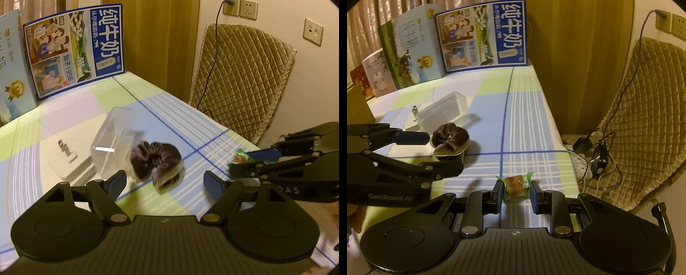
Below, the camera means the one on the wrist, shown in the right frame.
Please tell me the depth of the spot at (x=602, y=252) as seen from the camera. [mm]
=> 40mm.
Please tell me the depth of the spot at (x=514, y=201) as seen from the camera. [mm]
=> 172mm.
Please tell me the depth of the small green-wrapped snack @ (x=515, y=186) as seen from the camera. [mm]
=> 139mm.
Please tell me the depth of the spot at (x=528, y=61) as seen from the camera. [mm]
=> 481mm.
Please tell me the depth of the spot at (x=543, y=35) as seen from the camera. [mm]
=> 468mm.
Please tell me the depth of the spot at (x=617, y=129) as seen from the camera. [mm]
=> 588mm.
